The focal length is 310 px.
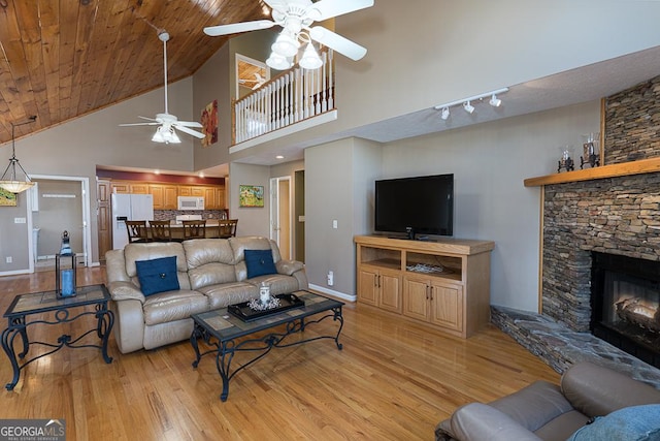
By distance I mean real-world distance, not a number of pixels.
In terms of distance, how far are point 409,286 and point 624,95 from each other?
2.76 meters

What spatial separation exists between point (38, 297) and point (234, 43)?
618 cm

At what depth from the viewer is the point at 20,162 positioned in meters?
6.35

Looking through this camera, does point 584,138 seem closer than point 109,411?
No

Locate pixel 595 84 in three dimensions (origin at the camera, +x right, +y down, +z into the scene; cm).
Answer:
(229, -117, 264)

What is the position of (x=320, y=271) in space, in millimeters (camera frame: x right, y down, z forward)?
(-163, 839, 5086)

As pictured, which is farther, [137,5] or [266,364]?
[137,5]

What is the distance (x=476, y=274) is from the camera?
11.5 feet

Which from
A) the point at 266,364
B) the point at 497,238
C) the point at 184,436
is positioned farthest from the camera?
the point at 497,238

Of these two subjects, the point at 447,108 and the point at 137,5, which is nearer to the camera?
the point at 447,108

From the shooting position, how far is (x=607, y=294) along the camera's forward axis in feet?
9.62

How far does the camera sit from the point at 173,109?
321 inches

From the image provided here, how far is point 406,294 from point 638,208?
2.29 metres

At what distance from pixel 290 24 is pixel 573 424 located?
9.56 ft

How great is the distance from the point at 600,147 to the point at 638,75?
701 mm

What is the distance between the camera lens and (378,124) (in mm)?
3795

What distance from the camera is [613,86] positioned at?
8.78 feet

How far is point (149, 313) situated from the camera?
2.85m

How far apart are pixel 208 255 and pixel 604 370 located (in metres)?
3.74

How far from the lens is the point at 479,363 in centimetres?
280

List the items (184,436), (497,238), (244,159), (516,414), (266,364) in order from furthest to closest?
(244,159), (497,238), (266,364), (184,436), (516,414)

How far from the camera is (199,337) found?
128 inches

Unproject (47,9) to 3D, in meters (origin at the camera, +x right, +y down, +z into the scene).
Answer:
(-2.62, -1.95, 2.84)
